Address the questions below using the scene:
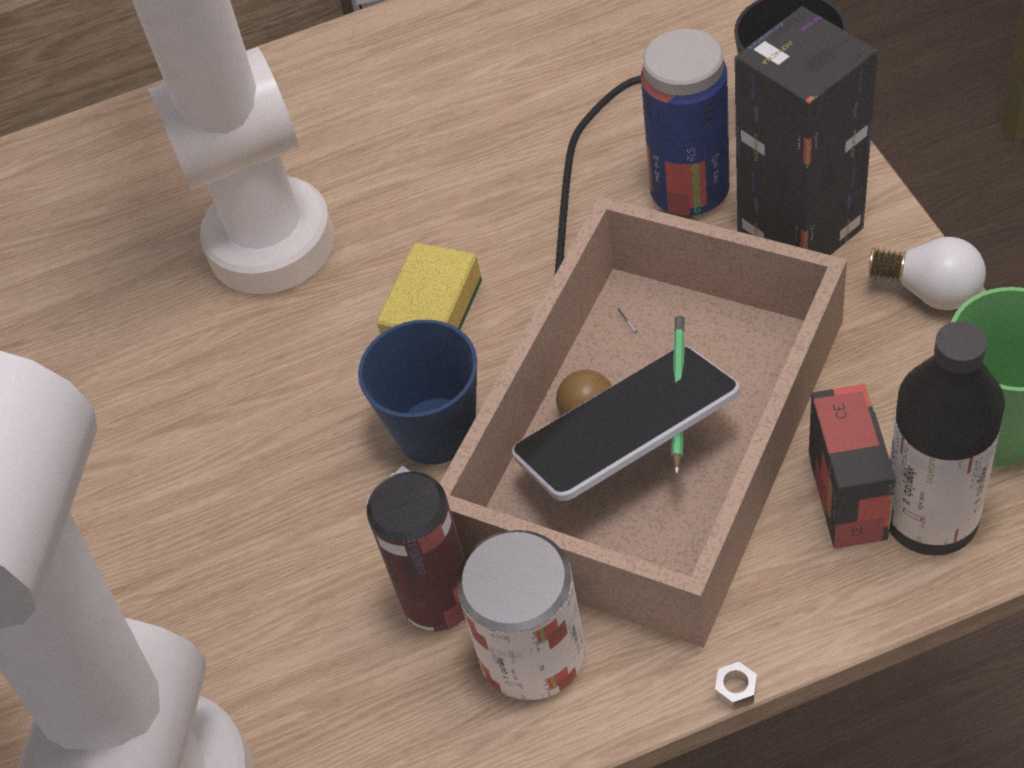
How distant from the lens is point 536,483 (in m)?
1.178

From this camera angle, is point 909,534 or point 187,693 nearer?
point 187,693

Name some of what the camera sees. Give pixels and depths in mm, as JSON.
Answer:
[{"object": "bulb", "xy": [934, 271], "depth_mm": 1191}]

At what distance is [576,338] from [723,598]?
0.258 m

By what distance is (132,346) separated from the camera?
1309 mm

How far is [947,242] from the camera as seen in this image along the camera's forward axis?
3.929 ft

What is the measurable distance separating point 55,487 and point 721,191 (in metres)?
0.711

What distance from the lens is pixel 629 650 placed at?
43.01 inches

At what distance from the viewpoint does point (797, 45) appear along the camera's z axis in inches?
44.99

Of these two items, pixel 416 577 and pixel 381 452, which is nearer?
pixel 416 577

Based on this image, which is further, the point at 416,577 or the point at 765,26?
the point at 765,26

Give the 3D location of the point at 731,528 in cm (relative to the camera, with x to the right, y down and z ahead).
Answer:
(14.6, 9.6, 105.7)

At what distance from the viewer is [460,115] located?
1420mm

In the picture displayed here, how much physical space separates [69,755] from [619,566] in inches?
14.33

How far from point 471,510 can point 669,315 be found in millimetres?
267

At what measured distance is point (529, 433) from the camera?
1.205 metres

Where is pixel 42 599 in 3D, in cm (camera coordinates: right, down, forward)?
(-23.3, 10.7, 78.7)

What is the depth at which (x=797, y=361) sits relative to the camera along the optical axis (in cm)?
112.5
